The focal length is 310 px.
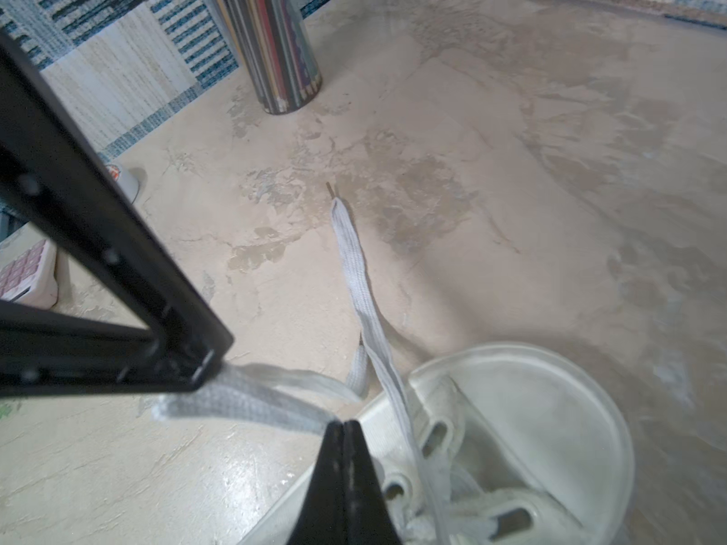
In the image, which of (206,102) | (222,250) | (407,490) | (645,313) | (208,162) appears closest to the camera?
(407,490)

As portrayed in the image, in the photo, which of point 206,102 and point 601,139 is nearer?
point 601,139

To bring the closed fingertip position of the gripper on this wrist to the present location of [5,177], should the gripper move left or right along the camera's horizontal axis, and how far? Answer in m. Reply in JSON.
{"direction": "left", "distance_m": 0.047}

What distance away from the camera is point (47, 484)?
223mm

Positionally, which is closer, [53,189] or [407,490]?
[53,189]

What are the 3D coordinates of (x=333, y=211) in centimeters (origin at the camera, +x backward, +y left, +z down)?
(-27.5, 2.8, -5.2)

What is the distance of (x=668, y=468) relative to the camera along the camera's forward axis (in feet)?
0.508

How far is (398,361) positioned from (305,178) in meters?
0.193

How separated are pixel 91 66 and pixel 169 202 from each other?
26.1 cm

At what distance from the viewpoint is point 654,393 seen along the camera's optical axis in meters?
0.168

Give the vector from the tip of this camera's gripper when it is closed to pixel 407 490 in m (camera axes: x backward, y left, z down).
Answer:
(-0.028, -0.025, 0.031)

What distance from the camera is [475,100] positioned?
0.294 meters

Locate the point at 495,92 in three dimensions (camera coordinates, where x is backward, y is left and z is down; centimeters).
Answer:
(-29.3, -12.2, -15.7)

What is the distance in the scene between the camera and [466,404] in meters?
0.140

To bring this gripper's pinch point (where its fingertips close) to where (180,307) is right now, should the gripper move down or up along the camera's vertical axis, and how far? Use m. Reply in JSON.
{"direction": "up", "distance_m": 0.042}

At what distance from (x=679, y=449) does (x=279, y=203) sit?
0.307 m

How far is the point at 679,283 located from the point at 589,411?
11.8 cm

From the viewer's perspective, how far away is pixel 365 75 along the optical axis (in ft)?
1.173

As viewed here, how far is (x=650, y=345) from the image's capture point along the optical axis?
0.178 metres

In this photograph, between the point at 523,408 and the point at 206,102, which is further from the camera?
the point at 206,102

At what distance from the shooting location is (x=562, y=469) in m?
0.122

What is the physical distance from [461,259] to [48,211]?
0.216 m

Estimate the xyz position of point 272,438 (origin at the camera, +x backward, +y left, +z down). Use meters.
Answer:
(-0.201, 0.061, 0.103)

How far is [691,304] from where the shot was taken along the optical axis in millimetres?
182

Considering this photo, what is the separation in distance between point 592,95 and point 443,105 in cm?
11.8

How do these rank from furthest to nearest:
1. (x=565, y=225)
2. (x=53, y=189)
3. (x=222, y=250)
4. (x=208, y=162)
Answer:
(x=208, y=162)
(x=222, y=250)
(x=565, y=225)
(x=53, y=189)

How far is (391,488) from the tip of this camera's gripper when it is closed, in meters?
0.051
